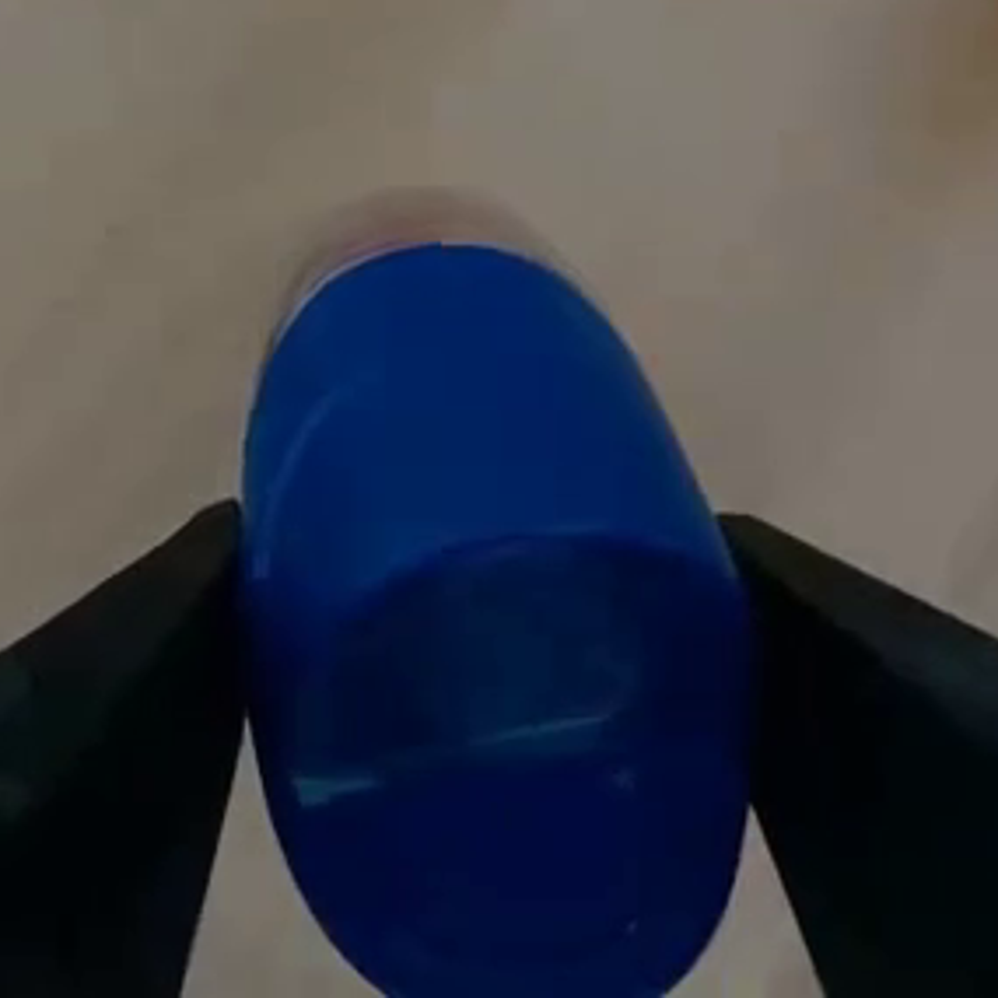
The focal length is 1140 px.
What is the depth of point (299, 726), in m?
0.082
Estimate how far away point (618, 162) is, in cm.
19.1
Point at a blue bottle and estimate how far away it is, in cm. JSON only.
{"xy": [484, 597], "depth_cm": 7.9}
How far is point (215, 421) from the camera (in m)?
0.193
